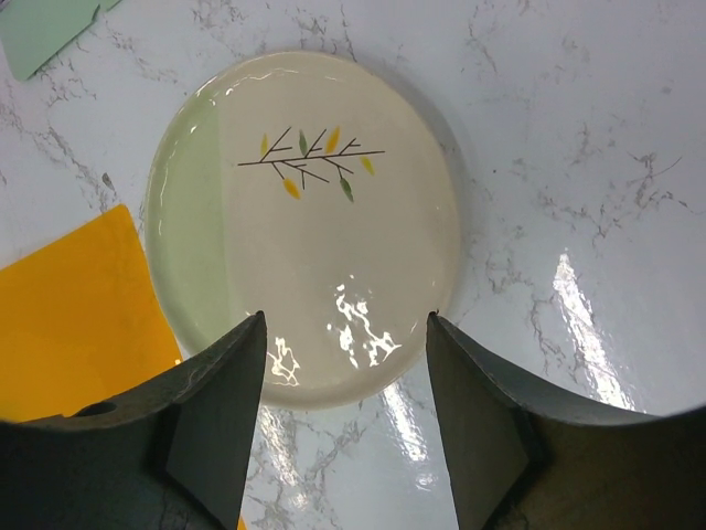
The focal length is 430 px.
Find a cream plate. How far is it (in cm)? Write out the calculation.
Pixel: (300, 193)
Edges: (266, 55), (336, 404)
Apparent span = √((336 − 266)² + (404 − 55)²) = 356 px
True span ≈ 21.4 cm
Depth = focal length × true span / apparent span = 430 × 21.4 / 356 = 25.8 cm
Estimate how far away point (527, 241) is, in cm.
21.7
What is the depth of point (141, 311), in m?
0.32
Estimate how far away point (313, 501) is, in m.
0.28
